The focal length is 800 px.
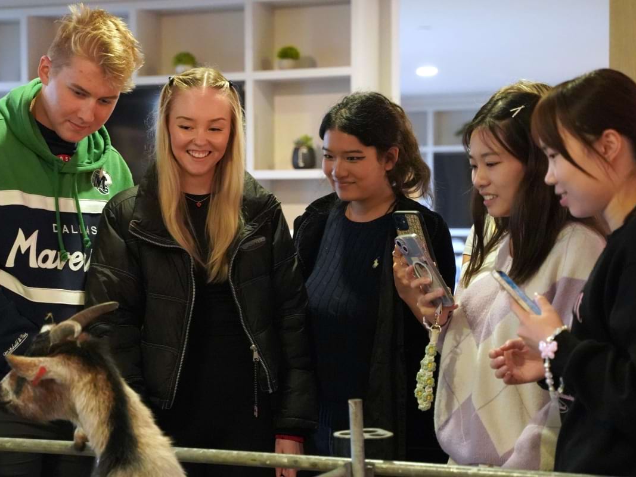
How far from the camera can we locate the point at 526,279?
1.51 metres

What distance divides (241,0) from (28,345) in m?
3.04

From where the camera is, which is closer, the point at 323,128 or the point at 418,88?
the point at 323,128

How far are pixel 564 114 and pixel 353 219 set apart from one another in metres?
1.02

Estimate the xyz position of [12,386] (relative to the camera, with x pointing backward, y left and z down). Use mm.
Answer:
(-1137, 434, 210)

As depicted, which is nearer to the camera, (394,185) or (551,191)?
(551,191)

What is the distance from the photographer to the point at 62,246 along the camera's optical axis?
1.82 meters

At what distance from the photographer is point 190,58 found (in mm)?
4415

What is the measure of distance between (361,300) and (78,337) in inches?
39.5

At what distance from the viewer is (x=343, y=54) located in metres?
4.34

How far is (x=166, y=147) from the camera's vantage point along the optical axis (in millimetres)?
1881

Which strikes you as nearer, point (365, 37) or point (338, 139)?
point (338, 139)

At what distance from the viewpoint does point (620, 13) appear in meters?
2.69

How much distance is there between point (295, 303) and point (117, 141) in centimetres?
297

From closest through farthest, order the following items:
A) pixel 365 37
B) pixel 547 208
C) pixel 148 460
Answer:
pixel 148 460 < pixel 547 208 < pixel 365 37

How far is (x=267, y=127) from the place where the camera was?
4471 millimetres

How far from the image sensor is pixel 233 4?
14.4ft

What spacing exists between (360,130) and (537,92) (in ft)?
1.93

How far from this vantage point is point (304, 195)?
451cm

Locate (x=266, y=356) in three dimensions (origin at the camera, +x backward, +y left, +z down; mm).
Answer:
(-1809, 118, 267)

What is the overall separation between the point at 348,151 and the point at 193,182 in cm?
47

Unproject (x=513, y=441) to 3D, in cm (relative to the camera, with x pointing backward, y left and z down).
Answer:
(-147, -36, 38)

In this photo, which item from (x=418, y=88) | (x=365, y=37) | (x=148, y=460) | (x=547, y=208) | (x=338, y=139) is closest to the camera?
(x=148, y=460)
